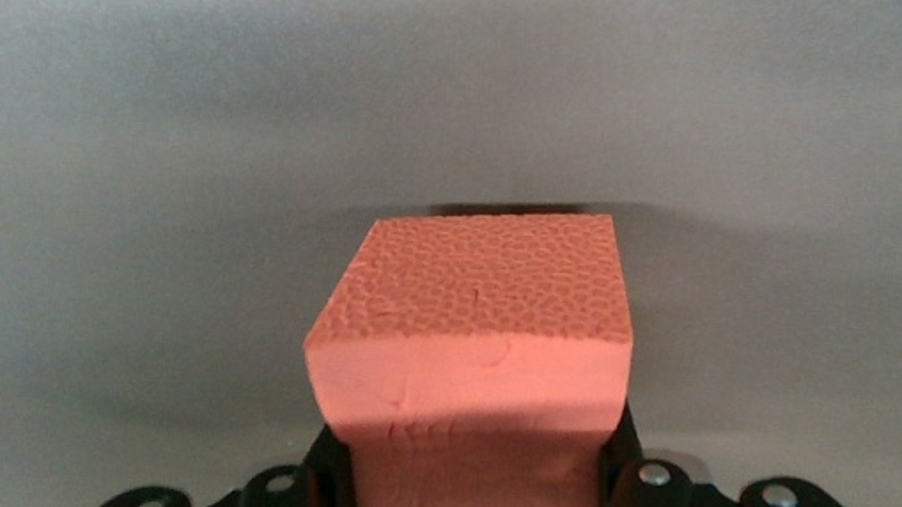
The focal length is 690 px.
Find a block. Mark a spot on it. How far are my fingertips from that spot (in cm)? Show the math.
Where the fingertips would meet: pixel (485, 413), depth ≈ 16.4 cm
Block: pixel (468, 346), depth ≈ 12.1 cm
Forward = object depth − fingertip depth = 12.1 − 16.4 = -4.3 cm
Right of the fingertips ≈ 0.0 cm
Down from the fingertips ≈ -2.7 cm
Straight-line distance = √(forward² + right² + down²) = √((-4.3)² + 0.0² + (-2.7)²) = 5.1 cm
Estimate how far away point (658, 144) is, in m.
0.185
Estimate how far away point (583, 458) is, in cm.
12.7
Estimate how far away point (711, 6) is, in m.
0.174
